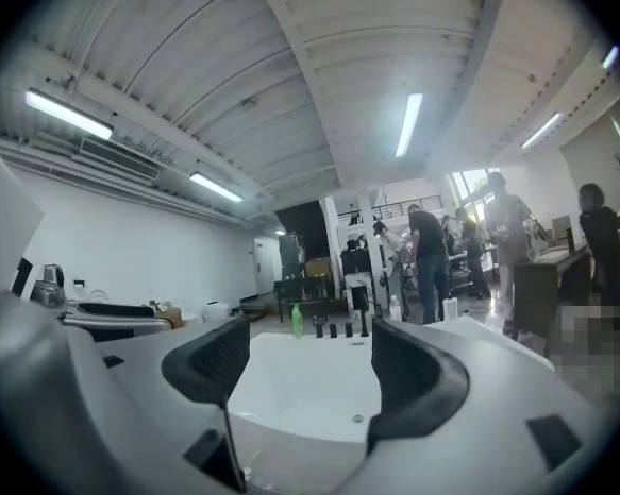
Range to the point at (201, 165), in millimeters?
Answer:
Depth: 2103mm.
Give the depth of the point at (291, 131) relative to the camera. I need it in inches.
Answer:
Somewhere near 73.0in.
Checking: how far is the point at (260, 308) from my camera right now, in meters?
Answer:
3.630m from the camera.
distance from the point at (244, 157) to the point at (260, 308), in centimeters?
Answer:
About 321.7cm apart.
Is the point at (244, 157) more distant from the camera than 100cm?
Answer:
yep
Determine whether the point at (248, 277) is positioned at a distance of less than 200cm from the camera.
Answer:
nope
